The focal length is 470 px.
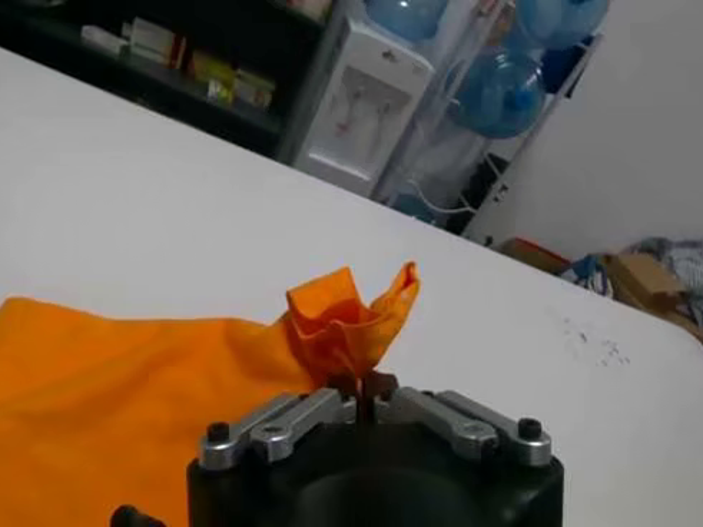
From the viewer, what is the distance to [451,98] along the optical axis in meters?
1.600

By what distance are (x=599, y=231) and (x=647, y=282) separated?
13.05 inches

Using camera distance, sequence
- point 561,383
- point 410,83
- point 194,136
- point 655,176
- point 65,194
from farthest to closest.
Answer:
1. point 655,176
2. point 410,83
3. point 194,136
4. point 561,383
5. point 65,194

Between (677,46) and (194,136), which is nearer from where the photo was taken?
(194,136)

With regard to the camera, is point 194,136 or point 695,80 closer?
point 194,136

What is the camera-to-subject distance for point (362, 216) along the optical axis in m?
0.614

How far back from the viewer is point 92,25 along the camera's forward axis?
1661 mm

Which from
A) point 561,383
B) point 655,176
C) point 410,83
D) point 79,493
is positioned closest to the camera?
point 79,493

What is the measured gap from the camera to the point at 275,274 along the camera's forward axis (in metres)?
0.438

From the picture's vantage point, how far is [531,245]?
2.275m

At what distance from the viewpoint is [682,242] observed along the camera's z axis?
2306mm

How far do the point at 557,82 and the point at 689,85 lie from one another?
754mm

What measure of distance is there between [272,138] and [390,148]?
413 mm

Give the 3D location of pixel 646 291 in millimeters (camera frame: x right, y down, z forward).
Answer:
(1268, 120, 2049)

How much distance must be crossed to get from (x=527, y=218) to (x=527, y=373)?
187.1 cm

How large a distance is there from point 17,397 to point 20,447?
30 mm

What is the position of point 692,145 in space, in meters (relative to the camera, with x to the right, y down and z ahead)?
(1.458, -0.505, 2.046)

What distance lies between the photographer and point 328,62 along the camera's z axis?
160.8cm

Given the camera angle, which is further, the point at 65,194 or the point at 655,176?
the point at 655,176

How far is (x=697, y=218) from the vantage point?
2.248 meters

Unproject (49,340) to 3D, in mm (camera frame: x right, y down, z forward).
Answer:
(-181, 46, 274)

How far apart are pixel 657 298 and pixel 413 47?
1.501 metres

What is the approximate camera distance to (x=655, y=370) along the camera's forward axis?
2.157 feet
